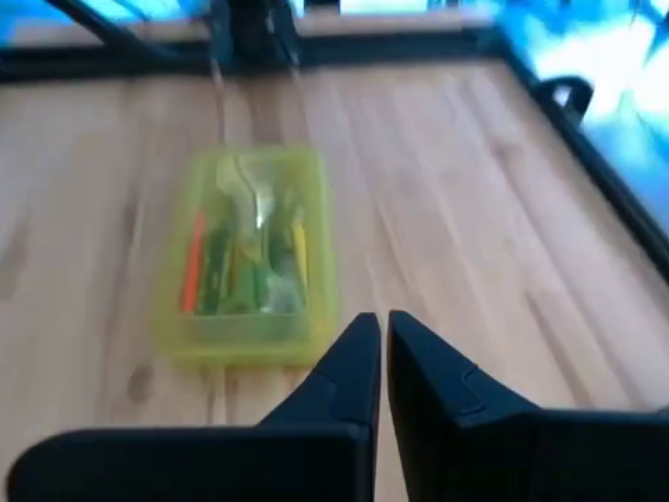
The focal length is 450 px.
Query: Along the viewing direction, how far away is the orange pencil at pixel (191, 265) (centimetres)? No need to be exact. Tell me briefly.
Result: Around 40cm.
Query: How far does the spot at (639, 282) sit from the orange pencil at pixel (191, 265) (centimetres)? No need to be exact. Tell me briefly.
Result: Approximately 41cm.
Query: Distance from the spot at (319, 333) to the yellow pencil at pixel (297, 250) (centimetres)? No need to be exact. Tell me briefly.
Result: 9cm or so.
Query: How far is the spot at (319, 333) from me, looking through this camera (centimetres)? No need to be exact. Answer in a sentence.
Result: The spot at (319, 333) sits about 37cm away.
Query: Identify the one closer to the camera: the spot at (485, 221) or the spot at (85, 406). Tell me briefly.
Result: Looks like the spot at (85, 406).
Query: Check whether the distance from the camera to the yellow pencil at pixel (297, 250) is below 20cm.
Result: No
